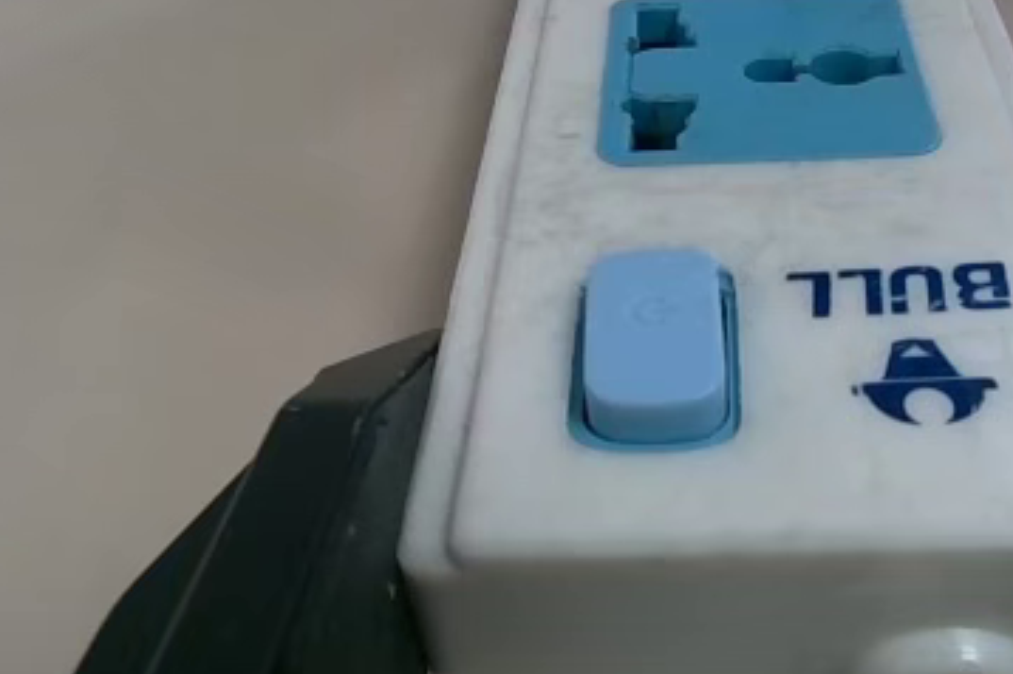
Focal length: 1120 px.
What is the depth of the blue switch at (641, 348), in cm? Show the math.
True size ≈ 1.1 cm
Edge pixels: (581, 348), (728, 348)
Size in the image = 728 - 581 = 147 px
Distance from the camera = focal length * true size / size in the image = 1120 * 1.1 / 147 = 8.4 cm
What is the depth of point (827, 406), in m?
0.08
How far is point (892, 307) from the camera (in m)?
0.09
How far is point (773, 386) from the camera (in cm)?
8.5
